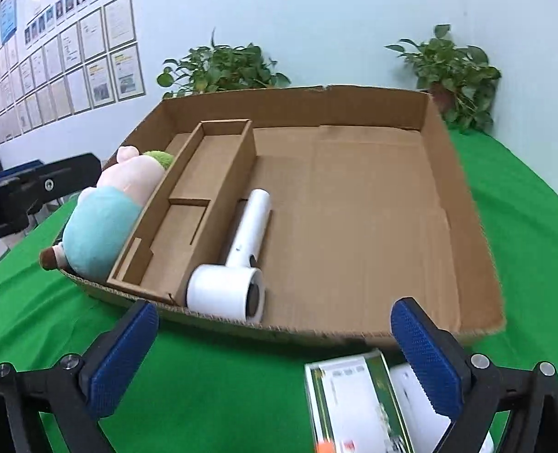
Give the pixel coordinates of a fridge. Can't see any fridge.
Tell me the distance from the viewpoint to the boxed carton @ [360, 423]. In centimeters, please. 16 centimeters.
